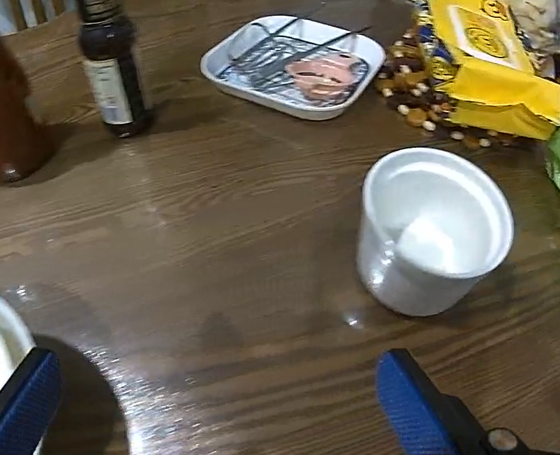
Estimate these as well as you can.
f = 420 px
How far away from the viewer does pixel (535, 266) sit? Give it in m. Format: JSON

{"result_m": 0.264}

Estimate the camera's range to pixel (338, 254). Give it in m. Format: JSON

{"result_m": 0.266}

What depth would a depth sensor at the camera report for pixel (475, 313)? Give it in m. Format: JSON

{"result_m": 0.242}

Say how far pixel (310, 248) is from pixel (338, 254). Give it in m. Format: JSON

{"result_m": 0.018}

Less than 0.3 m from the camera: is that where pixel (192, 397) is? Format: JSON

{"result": true}

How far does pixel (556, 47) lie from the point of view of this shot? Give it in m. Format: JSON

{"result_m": 0.382}

